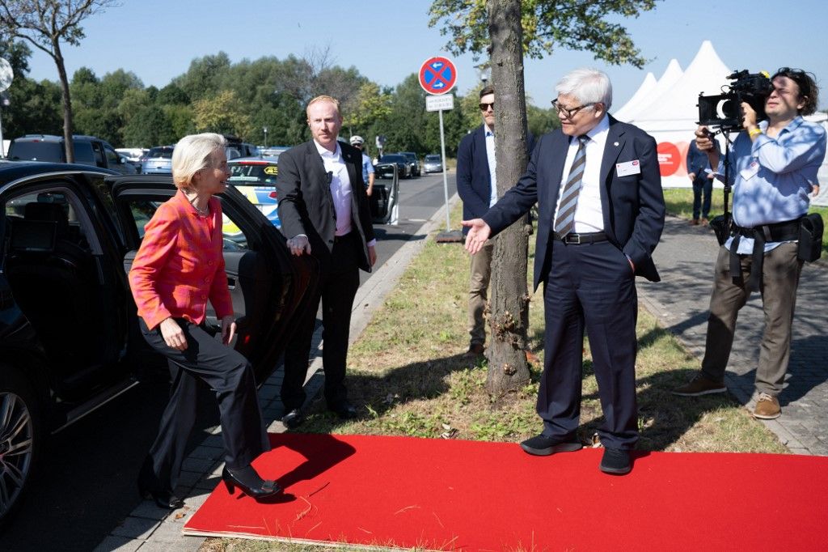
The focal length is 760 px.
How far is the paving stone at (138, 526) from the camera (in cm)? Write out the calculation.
Endpoints: (111, 533), (160, 520)
Real size: about 23.9 cm
Size in the image = sqrt((160 - 111)^2 + (533 - 520)^2) = 51 px
Distance from the camera = focal length * real size / size in the image = 760 * 23.9 / 51 = 356.2 cm
